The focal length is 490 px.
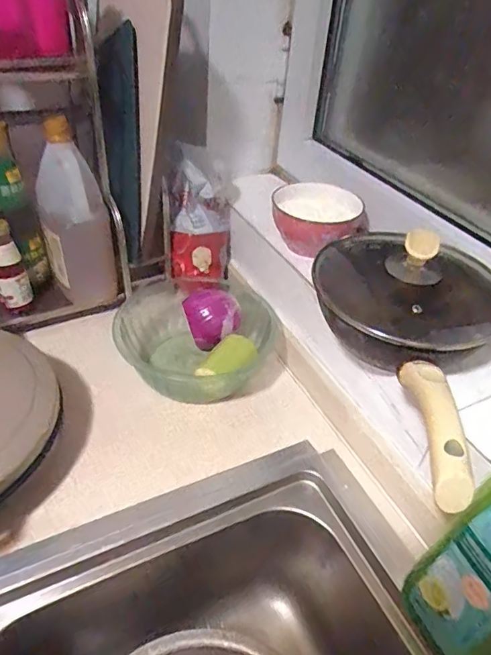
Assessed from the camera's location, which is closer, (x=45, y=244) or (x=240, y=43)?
(x=45, y=244)

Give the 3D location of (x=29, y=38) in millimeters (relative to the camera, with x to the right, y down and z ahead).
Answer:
(-264, -353, 603)

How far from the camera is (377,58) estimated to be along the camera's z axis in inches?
31.46

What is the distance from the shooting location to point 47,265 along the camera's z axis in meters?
0.724

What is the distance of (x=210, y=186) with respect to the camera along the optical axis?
748 mm

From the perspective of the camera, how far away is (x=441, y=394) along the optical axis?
0.381 m

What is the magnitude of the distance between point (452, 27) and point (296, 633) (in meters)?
0.935

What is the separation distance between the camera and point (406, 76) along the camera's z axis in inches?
33.01

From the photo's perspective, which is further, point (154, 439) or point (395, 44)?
point (395, 44)

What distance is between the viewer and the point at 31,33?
1.958 ft

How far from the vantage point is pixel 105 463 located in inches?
22.46

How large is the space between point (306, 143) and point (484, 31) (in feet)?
1.166

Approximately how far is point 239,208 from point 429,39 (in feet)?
1.377

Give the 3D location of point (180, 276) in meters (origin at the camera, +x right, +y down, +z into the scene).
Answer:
(-0.101, -0.078, 0.760)

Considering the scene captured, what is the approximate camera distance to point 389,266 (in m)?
0.518

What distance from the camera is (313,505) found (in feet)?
1.872

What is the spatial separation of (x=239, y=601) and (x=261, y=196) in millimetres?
592

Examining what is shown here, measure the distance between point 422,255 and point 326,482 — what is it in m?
0.285

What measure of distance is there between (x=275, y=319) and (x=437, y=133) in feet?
1.707

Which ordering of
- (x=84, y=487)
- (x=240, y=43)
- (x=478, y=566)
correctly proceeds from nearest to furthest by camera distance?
(x=478, y=566), (x=84, y=487), (x=240, y=43)

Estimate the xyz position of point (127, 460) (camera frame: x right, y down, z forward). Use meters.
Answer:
(-0.139, 0.156, 0.582)

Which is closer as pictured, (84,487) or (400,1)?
(84,487)

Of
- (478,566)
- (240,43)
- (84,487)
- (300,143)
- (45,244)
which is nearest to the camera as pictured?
(478,566)
